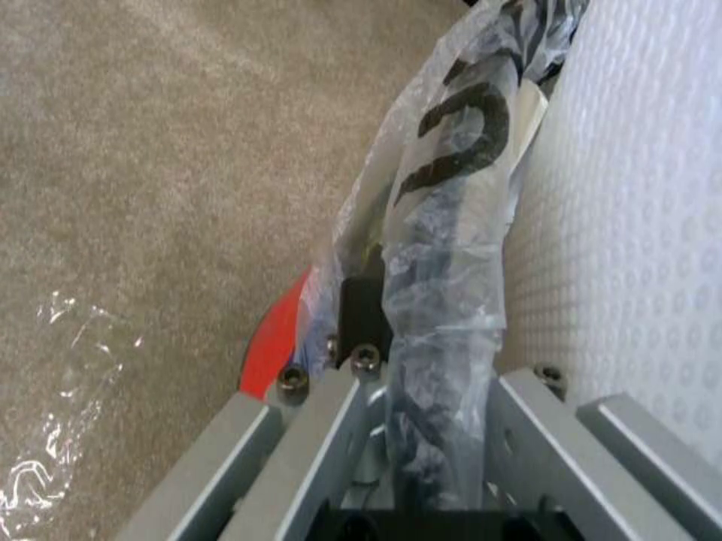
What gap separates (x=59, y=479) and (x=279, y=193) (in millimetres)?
289

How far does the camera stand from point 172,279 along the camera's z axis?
36.8 cm

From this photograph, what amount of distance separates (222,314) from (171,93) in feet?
0.720

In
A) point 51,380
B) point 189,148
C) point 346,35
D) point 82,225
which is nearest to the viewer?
point 51,380

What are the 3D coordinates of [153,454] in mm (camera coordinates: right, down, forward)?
(-178, 123, 314)

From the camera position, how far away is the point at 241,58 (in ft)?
1.627

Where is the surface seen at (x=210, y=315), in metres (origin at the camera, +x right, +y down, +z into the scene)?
(-0.152, 0.037, 0.370)

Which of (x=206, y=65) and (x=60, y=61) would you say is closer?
(x=60, y=61)

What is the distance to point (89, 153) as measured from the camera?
37.7 cm

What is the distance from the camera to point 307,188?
0.468m

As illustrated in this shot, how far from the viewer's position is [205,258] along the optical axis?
1.273 ft

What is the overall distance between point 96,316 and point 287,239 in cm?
19.4

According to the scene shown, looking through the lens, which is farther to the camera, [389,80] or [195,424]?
[389,80]

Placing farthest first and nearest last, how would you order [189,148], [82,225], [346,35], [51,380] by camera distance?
[346,35]
[189,148]
[82,225]
[51,380]

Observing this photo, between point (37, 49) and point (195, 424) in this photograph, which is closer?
point (195, 424)

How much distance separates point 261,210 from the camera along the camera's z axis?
17.01 inches

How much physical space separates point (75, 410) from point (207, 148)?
24.1cm

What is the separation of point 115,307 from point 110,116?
17.0cm

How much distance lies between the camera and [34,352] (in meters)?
0.307

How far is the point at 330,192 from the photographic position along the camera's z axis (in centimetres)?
48.0

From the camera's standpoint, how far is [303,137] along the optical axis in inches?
19.36

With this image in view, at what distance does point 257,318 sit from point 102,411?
0.479 feet

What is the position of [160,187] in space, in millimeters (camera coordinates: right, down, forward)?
(-215, -64, 394)
